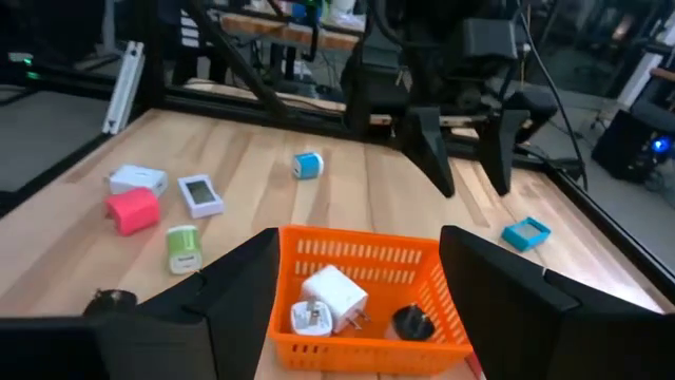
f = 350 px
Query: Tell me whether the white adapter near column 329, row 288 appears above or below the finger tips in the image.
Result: The white adapter near column 329, row 288 appears below the finger tips in the image.
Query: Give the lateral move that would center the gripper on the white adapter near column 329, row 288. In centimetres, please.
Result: Should be 1.6 cm to the left.
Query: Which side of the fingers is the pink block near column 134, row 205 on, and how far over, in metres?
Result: Estimate: 0.208 m to the left.
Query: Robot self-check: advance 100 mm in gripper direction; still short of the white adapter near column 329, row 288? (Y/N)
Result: Y
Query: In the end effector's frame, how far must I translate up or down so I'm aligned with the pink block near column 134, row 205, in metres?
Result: You'd move 0.079 m down.
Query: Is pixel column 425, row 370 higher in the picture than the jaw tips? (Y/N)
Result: N.
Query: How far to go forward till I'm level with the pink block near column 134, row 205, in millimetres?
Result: 210 mm more.
